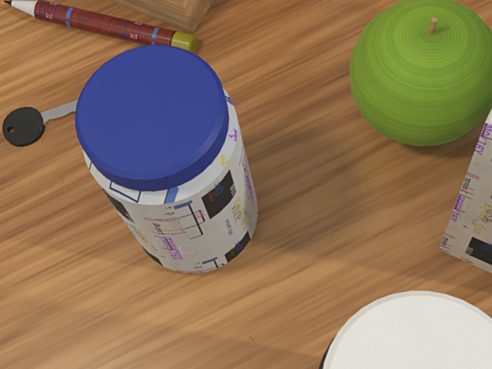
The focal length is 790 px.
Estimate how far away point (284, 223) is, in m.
0.392
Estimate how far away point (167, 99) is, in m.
0.295
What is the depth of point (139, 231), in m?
0.340
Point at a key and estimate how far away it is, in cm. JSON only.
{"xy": [32, 123], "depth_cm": 42.7}
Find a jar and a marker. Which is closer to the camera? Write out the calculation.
Jar: pixel (169, 156), depth ≈ 28.6 cm
Marker: pixel (105, 24), depth ≈ 43.9 cm
Comparison: 28.6 < 43.9
Closer: jar
